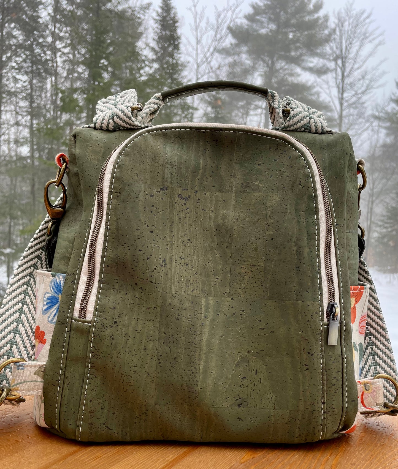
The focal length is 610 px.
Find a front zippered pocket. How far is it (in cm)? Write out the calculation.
Position in the image: (100, 238)
Opposite edges: (90, 234), (332, 236)
Size in pixels = √((332 - 90)² + (236 - 234)²) = 242 px
True size ≈ 19.8 cm
Distance = focal length × true size / size in pixels = 610 × 19.8 / 242 = 49.9 cm
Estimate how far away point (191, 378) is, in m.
0.480
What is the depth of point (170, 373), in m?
0.481
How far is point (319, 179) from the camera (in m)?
0.506
